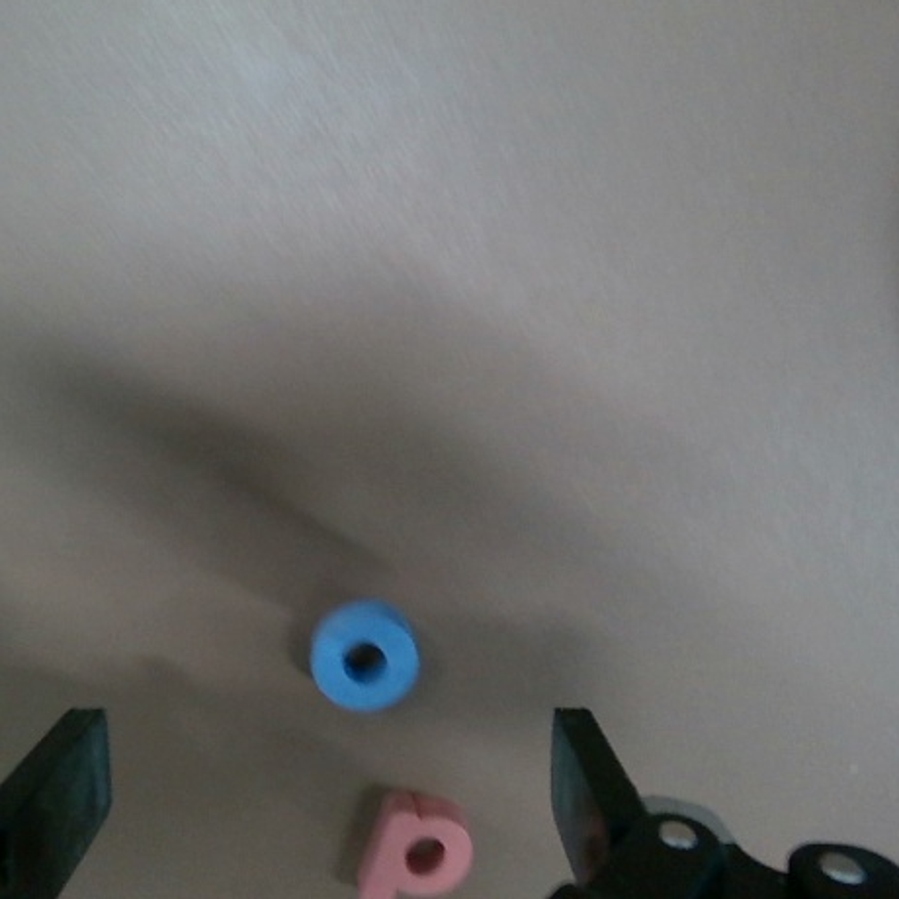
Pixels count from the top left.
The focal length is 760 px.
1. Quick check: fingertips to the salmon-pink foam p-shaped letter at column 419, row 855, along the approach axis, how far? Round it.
3 centimeters.
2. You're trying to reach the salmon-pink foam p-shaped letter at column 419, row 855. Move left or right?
I'm going with right.
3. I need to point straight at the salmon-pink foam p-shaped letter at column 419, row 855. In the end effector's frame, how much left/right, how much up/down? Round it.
You'd move 2 centimeters right and 5 centimeters down.
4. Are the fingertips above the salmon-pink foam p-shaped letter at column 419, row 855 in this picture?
Yes.
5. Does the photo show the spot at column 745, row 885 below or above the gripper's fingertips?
In the photo, the spot at column 745, row 885 is below the gripper's fingertips.
